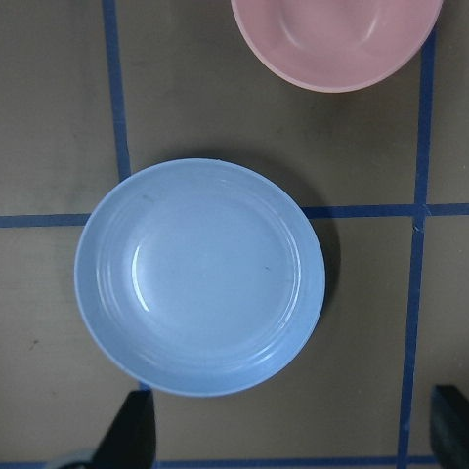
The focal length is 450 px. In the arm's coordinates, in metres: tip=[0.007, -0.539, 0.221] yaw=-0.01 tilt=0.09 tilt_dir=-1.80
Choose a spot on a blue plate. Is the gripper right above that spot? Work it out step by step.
Blue plate: pixel (200, 277)
Spot straight below the gripper: (276, 255)
Gap right in the image ≈ -0.064 m
Gap up in the image ≈ -0.019 m
Image right, in the arm's axes = (cos(yaw), sin(yaw)) = (cos(-0.01), sin(-0.01)) = (1.000, -0.010)
Image up, in the arm's axes = (-sin(yaw), cos(yaw)) = (0.010, 1.000)
Move = gap right × image right + gap up × image up = -0.064 × (1.000, -0.010) + (-0.019) × (0.010, 1.000) = (-0.064, -0.018) m
New position = tip + move = (0.007, -0.539) + (-0.064, -0.018) = (-0.057, -0.557) m
Length of the move = √((-0.064)² + (-0.018)²) = 0.066 m
Lined up (within 0.02 m)? 0.066 ≥ 0.02, so no
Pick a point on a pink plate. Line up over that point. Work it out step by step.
Pink plate: pixel (330, 46)
Spot straight below the gripper: (276, 255)
Gap right in the image ≈ 0.042 m
Gap up in the image ≈ 0.163 m
Image right, in the arm's axes = (cos(yaw), sin(yaw)) = (cos(-0.01), sin(-0.01)) = (1.000, -0.010)
Image up, in the arm's axes = (-sin(yaw), cos(yaw)) = (0.010, 1.000)
Move = gap right × image right + gap up × image up = 0.042 × (1.000, -0.010) + 0.163 × (0.010, 1.000) = (0.044, 0.163) m
New position = tip + move = (0.007, -0.539) + (0.044, 0.163) = (0.051, -0.376) m
Length of the move = √(0.044² + 0.163²) = 0.169 m
Lined up before moving (within 0.02 m)? 0.169 ≥ 0.02, so no
